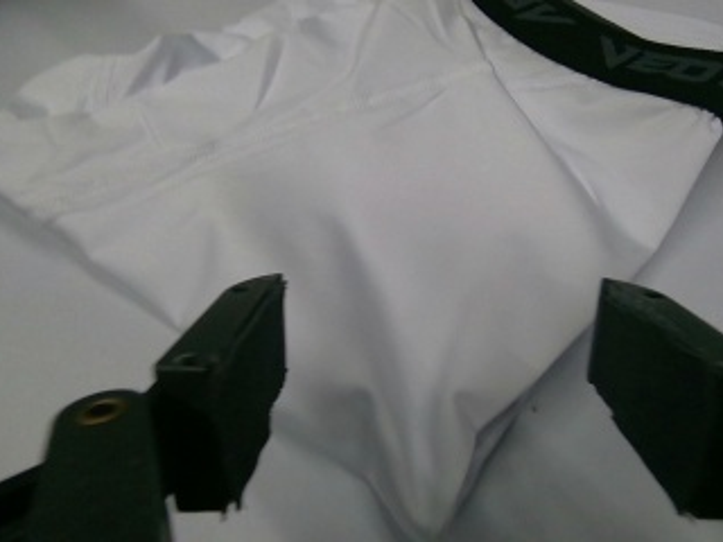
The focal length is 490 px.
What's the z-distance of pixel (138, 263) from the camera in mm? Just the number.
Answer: 167
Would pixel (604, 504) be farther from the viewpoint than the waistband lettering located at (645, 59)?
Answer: no
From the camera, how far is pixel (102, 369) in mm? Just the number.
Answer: 151
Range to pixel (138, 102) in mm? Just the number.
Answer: 210
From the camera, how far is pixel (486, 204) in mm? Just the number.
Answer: 159
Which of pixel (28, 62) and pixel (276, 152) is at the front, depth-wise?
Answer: pixel (276, 152)
